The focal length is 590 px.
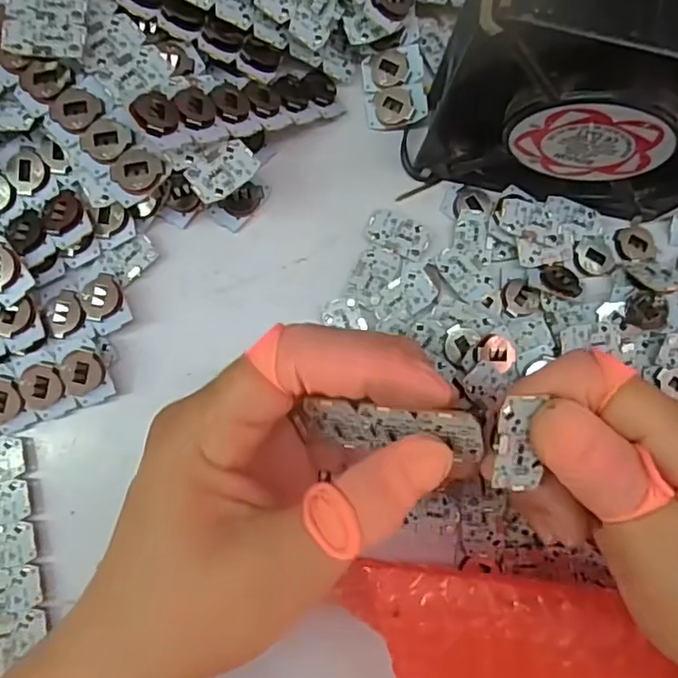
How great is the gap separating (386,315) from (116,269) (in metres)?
0.125

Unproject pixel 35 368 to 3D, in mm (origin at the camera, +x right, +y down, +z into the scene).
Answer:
(-129, 12, 250)

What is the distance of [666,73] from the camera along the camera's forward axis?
0.197 meters

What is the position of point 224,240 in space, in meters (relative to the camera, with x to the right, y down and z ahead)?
(-0.054, -0.047, 0.279)

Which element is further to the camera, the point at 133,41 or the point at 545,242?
the point at 545,242

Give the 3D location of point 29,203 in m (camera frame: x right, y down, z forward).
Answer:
(-0.138, -0.060, 0.262)

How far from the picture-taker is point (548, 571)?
25.6cm

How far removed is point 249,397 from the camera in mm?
166

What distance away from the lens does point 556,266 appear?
0.281 meters

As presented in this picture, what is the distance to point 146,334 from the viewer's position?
263 mm

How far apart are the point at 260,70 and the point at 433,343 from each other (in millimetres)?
145

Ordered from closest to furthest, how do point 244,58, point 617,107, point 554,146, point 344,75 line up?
point 617,107 < point 554,146 < point 244,58 < point 344,75

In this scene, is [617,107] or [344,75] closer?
[617,107]

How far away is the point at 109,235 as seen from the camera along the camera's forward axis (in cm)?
26.4

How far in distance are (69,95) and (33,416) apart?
5.38 inches

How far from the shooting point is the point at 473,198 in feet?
0.930

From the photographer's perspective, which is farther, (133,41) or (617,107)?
(133,41)

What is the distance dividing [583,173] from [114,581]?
23.4 centimetres

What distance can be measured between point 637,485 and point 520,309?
5.02 inches

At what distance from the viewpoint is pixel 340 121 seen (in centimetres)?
29.0

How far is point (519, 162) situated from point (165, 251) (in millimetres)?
163

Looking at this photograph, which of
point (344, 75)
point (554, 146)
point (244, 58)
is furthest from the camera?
point (344, 75)

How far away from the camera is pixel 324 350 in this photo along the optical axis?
0.162 metres
